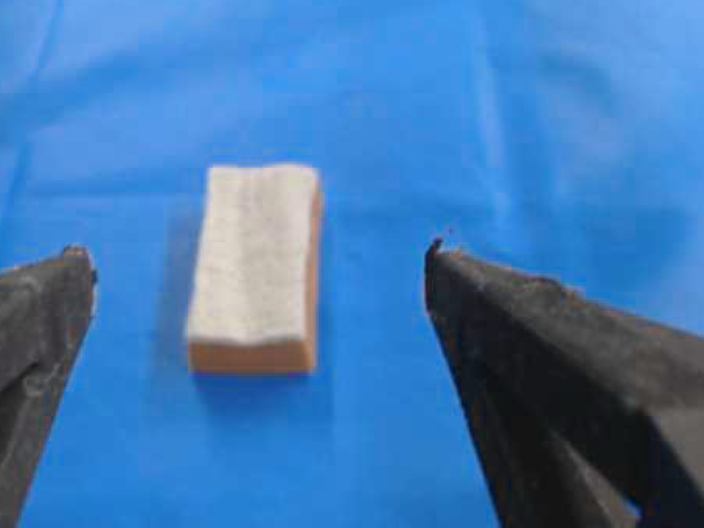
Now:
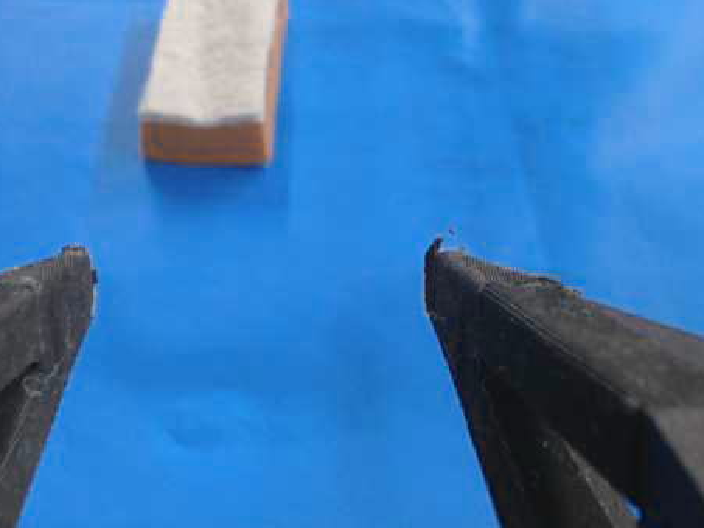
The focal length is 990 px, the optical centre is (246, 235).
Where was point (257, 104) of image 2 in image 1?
[297, 322]
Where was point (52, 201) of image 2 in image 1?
[106, 421]
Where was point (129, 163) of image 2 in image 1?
[178, 376]
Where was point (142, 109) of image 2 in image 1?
[188, 332]
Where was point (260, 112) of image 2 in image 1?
[300, 331]
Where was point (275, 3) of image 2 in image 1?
[310, 205]
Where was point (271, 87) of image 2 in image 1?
[310, 295]
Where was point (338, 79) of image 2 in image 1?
[375, 274]
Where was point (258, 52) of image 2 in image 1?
[296, 262]
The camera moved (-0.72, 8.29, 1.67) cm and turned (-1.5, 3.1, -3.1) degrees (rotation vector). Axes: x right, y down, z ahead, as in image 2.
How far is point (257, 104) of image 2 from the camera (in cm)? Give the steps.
Match in image 1: (297, 322)
Lens distortion: small
With the camera's turn undone = (297, 322) rotated by (1.5, -3.1, 3.1) degrees = (239, 297)
Parallax in y = 297 - 104 = 193 px
Pixels from centre = 297 - 235 = 62 px
Depth = (focal length * move down - pixels from centre * move ahead) / parallax = (990 * 8.29 - 62 * 1.67) / 193 = (8207.1 - 103.54) / 193 = 8103.56 / 193 = 42.0 cm
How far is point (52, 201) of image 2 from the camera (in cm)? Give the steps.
Match in image 1: (106, 421)
Lens distortion: small
With the camera's turn undone = (106, 421) rotated by (1.5, -3.1, 3.1) degrees = (42, 387)
Parallax in y = 387 - 201 = 186 px
Pixels from centre = 387 - 235 = 152 px
Depth = (focal length * move down - pixels from centre * move ahead) / parallax = (990 * 8.29 - 152 * 1.67) / 186 = (8207.1 - 253.84) / 186 = 7953.26 / 186 = 42.8 cm
